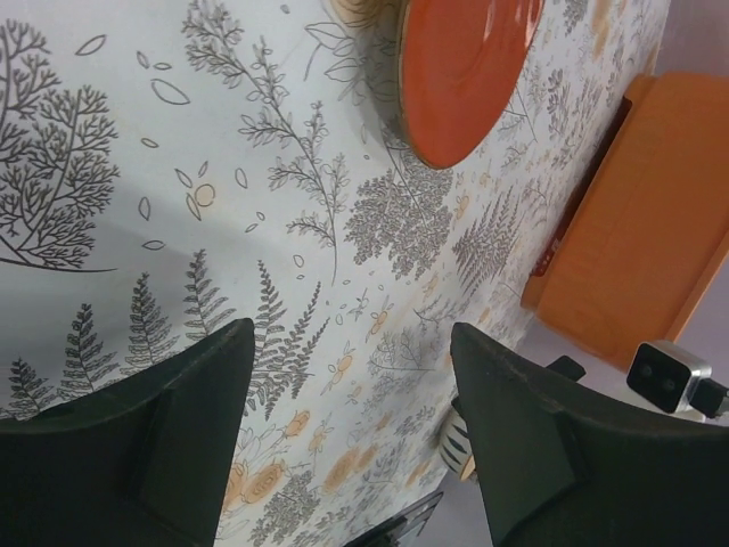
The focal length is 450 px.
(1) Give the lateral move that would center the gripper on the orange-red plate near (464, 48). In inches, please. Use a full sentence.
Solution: The left-right offset of the orange-red plate near (464, 48) with respect to the end effector is 1.8 in to the right.
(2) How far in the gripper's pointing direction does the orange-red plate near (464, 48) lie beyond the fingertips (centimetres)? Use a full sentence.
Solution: Counting only the direction the gripper points, the orange-red plate near (464, 48) is ahead of the jaw tips by 11.5 cm.
